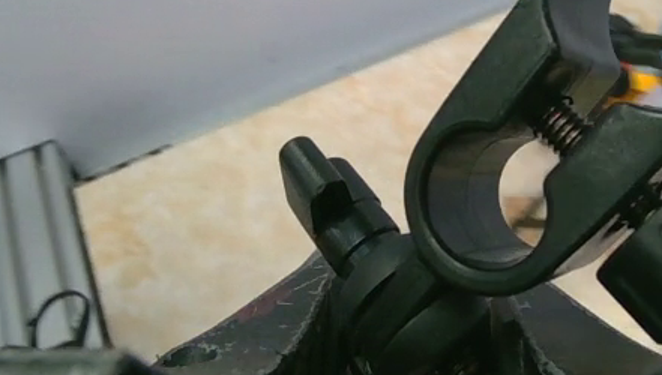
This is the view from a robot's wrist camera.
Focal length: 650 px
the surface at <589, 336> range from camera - 7.8 cm.
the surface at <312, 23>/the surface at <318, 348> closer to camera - The surface at <318, 348>.
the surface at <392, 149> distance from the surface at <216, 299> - 18.6 cm.
